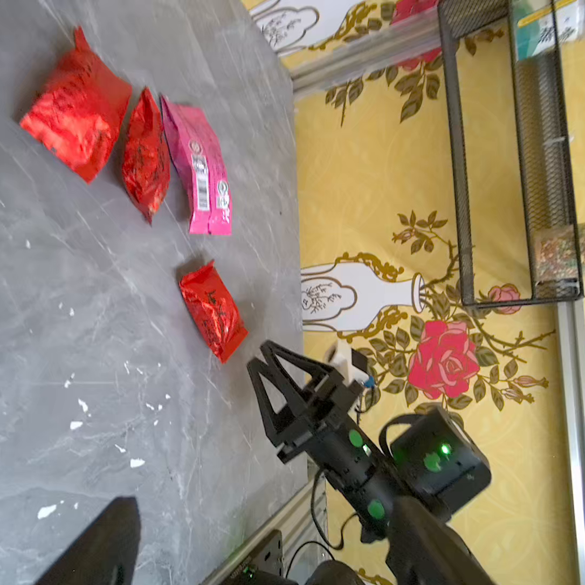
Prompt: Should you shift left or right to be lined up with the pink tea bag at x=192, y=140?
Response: Left for the pink tea bag at x=192, y=140.

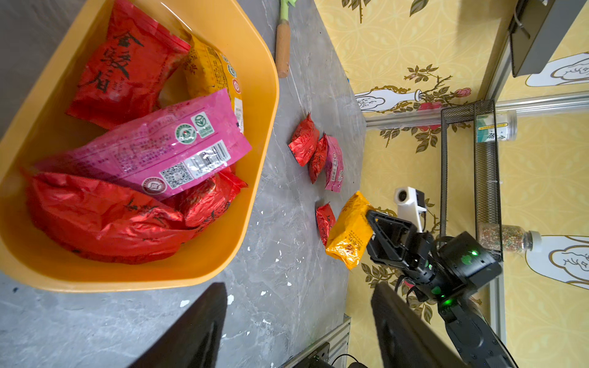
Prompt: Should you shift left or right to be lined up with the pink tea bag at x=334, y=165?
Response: Right for the pink tea bag at x=334, y=165.

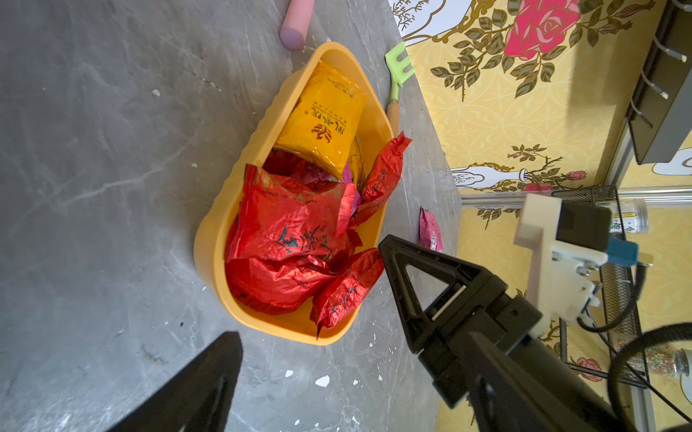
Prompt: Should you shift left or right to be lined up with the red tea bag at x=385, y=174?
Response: Right for the red tea bag at x=385, y=174.

